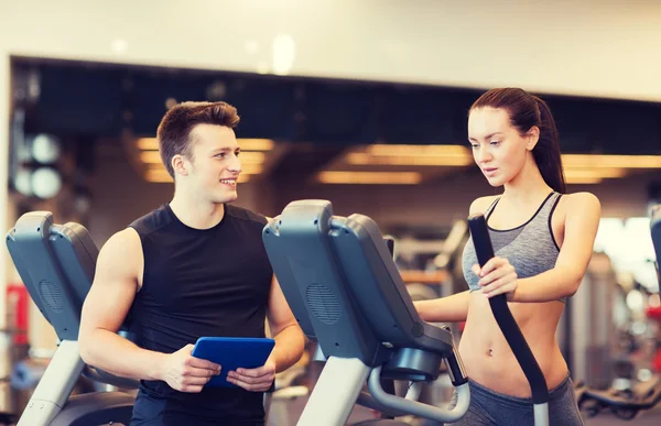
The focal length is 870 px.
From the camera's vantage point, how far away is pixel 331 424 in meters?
1.76

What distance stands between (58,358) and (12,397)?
3.12 m

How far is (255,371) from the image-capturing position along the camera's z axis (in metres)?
2.08

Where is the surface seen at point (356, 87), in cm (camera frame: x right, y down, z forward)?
(22, -105, 731)

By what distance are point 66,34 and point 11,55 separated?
411 mm

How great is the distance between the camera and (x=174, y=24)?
21.5ft

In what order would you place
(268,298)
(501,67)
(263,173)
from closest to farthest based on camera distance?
1. (268,298)
2. (501,67)
3. (263,173)

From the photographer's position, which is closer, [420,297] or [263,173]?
[420,297]

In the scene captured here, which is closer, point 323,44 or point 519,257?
point 519,257

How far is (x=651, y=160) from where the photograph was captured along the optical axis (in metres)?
8.73

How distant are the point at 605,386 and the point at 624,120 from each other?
2542 millimetres

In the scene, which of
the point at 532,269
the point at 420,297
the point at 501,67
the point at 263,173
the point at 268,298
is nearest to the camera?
the point at 532,269

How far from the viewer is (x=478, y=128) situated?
1938 millimetres

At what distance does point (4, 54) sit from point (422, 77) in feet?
10.6

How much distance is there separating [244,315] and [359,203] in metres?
11.7

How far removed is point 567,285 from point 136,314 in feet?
3.76

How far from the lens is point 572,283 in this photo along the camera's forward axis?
69.6 inches

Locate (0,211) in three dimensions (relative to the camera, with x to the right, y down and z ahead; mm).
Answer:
(-2320, -8, 6141)

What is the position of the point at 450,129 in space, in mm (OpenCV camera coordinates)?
(1041, -729, 7602)

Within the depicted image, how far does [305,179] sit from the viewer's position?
14.0m

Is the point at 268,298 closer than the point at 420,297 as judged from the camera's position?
Yes

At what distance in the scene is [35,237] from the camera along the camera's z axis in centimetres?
256

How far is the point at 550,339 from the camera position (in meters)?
1.98
